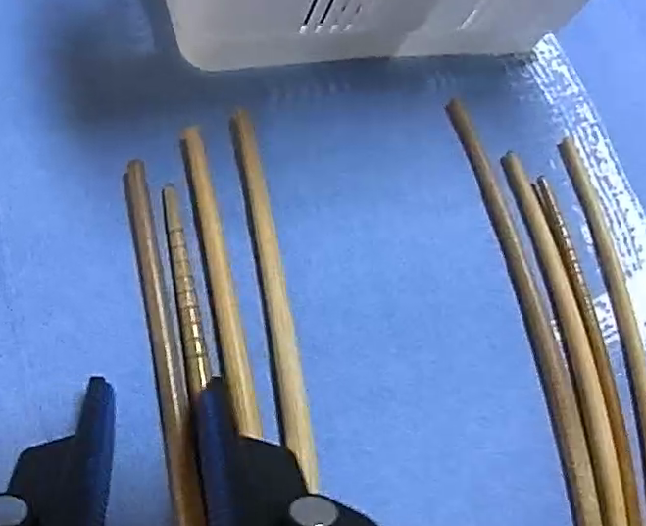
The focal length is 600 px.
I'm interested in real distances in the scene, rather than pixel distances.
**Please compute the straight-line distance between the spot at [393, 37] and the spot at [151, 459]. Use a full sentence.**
distance from the spot at [393, 37] to the spot at [151, 459] is roughly 131 mm

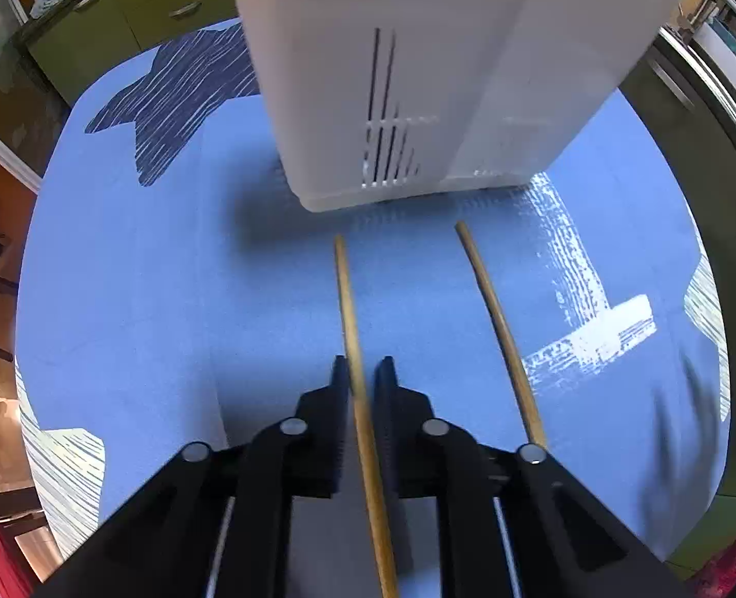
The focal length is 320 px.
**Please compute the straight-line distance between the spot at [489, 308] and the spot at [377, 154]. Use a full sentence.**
distance from the spot at [489, 308] to the spot at [377, 154] is roughly 86 mm

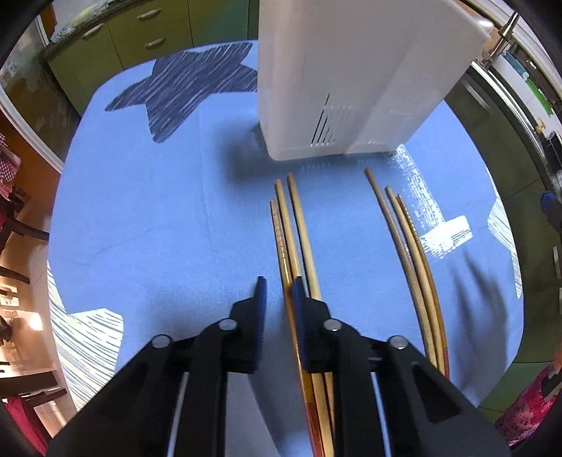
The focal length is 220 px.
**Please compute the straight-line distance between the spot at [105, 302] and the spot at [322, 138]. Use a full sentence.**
distance from the spot at [105, 302] to the spot at [322, 138] is roughly 207 mm

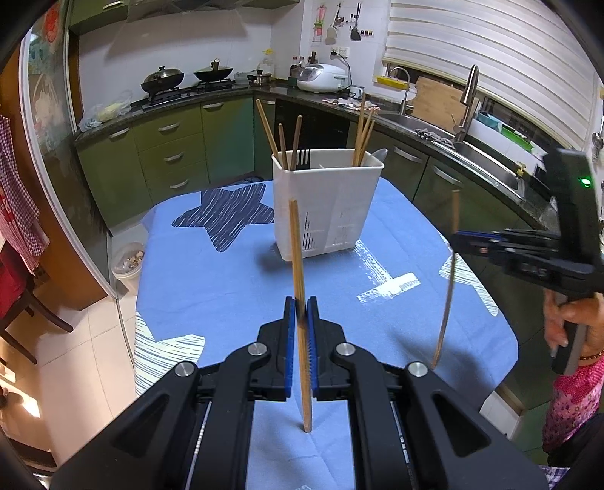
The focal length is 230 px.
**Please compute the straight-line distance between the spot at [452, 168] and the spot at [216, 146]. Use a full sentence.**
distance from the spot at [452, 168] to the spot at [216, 146] is roughly 1489 mm

